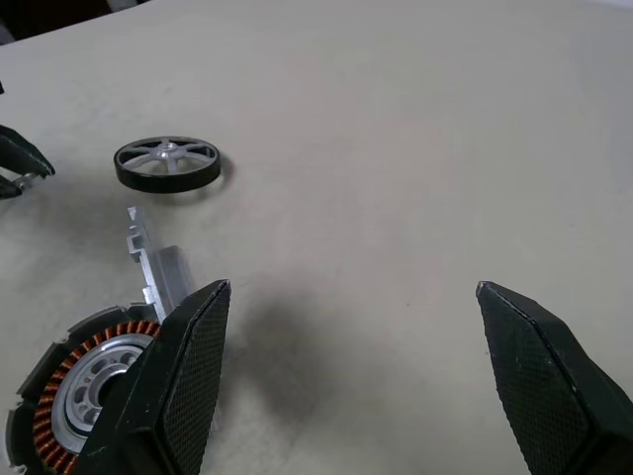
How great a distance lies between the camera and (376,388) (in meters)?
0.138

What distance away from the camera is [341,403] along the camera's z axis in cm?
13.5

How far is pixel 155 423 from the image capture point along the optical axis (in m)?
0.060

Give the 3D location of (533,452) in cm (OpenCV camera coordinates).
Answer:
(4.3, 4.2, 7.5)

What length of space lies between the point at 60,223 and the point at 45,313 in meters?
0.065

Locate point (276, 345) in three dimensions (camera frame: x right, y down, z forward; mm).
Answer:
(-13, 42, 150)

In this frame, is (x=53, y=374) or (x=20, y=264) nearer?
(x=53, y=374)

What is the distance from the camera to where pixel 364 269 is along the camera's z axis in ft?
0.584

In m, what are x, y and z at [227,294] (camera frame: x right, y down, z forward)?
(-0.023, 0.016, 0.105)

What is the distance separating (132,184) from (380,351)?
6.00 inches

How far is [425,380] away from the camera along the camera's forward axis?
137 mm

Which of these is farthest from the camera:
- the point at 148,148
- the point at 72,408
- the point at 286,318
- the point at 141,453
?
the point at 148,148

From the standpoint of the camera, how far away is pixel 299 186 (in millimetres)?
229

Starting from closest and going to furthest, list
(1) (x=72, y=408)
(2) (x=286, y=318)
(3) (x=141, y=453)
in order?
1. (3) (x=141, y=453)
2. (1) (x=72, y=408)
3. (2) (x=286, y=318)

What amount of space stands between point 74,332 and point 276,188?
129 millimetres

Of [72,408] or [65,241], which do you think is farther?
[65,241]

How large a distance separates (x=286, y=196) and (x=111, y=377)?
13.0 cm

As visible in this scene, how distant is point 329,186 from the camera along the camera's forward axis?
0.227 meters

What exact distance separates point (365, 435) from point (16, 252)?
19.3 cm

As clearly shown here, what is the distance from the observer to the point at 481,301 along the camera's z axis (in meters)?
0.104

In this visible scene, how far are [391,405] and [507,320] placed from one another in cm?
6.2

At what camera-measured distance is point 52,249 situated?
0.647 ft

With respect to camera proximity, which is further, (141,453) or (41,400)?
(41,400)
